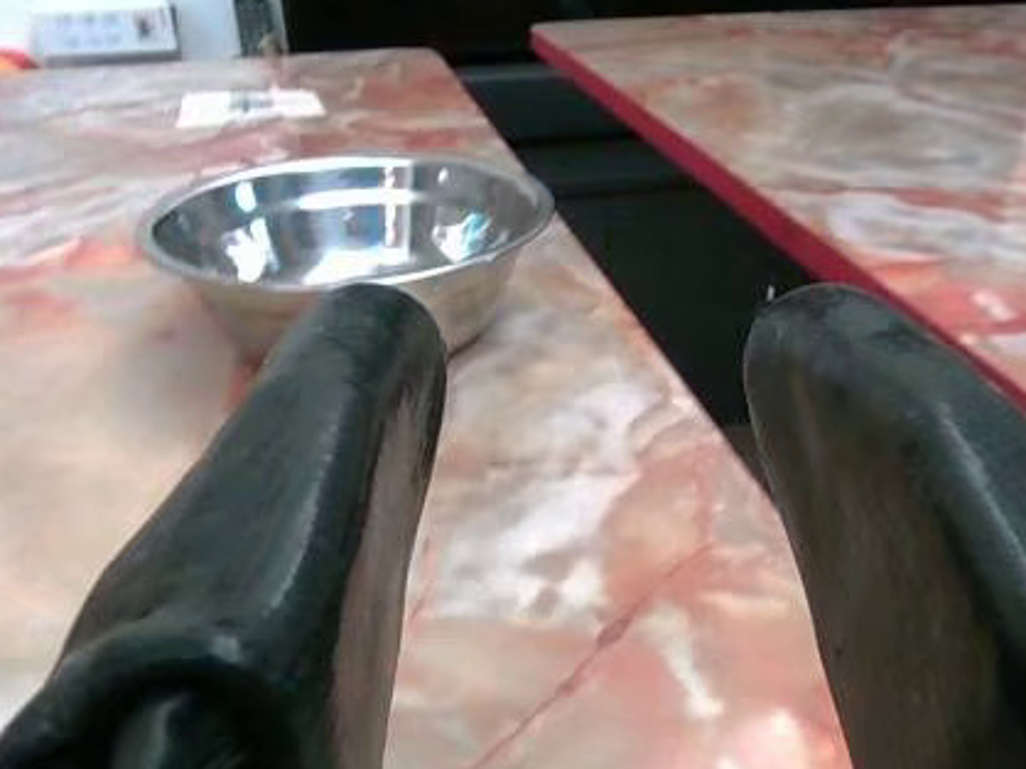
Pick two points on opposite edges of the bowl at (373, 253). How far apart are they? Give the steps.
Physical size ≈ 12.0 cm
Edges: (154, 262), (519, 248)
Size in pixels = √((519 - 154)² + (262 - 248)²) = 365 px
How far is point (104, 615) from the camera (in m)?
0.065
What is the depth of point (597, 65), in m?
0.795
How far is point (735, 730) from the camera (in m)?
0.218
